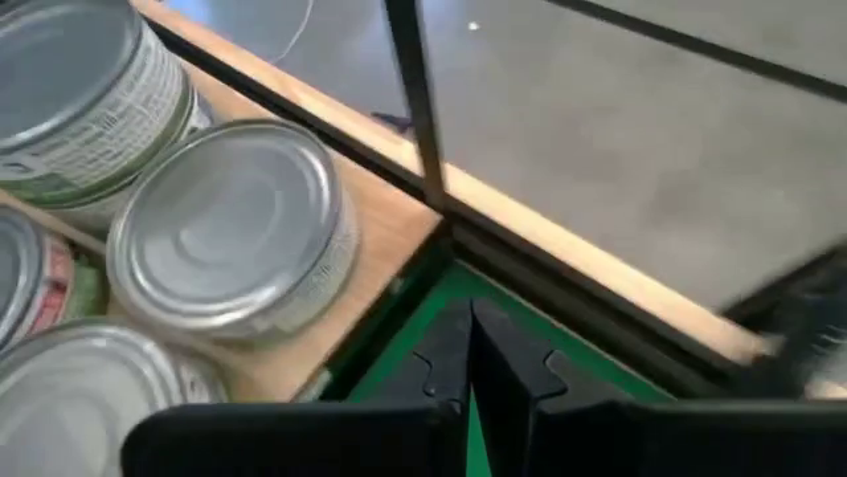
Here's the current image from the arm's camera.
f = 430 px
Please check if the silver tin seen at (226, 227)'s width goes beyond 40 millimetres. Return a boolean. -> true
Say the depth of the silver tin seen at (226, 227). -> Around 5.9 inches.
